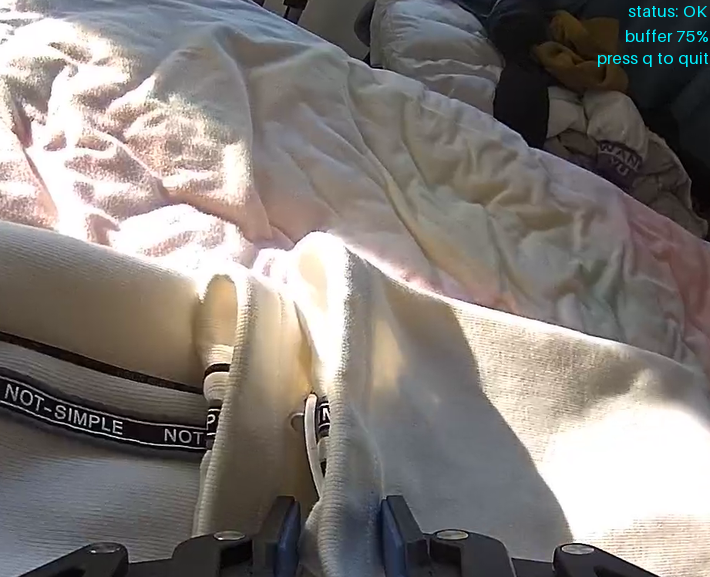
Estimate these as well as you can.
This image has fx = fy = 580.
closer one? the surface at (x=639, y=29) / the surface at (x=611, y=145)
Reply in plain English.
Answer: For the surface at (x=639, y=29) versus the surface at (x=611, y=145), closer to the camera is the surface at (x=611, y=145).
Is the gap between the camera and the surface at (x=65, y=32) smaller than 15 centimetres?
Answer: no
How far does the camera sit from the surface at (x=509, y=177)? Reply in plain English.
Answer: The surface at (x=509, y=177) lies at roughly 51.6 centimetres from the camera.
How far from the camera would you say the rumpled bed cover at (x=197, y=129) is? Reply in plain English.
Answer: In this image, the depth of the rumpled bed cover at (x=197, y=129) is roughly 33.5 centimetres.
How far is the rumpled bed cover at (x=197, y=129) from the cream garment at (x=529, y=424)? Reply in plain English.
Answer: The direct distance between the rumpled bed cover at (x=197, y=129) and the cream garment at (x=529, y=424) works out to 25.1 centimetres.
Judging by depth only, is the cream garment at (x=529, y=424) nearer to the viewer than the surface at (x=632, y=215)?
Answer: yes
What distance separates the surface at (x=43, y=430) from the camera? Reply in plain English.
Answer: From where the picture was taken, the surface at (x=43, y=430) is about 15.2 centimetres away.
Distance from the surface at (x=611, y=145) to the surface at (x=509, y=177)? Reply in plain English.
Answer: The distance from the surface at (x=509, y=177) to the surface at (x=611, y=145) is 70.4 centimetres.
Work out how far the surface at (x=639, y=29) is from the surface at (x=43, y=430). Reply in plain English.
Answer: The vector from the surface at (x=639, y=29) to the surface at (x=43, y=430) has a length of 168.4 centimetres.
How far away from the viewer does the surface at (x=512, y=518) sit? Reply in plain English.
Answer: The z-distance from the camera to the surface at (x=512, y=518) is 20.0 centimetres.
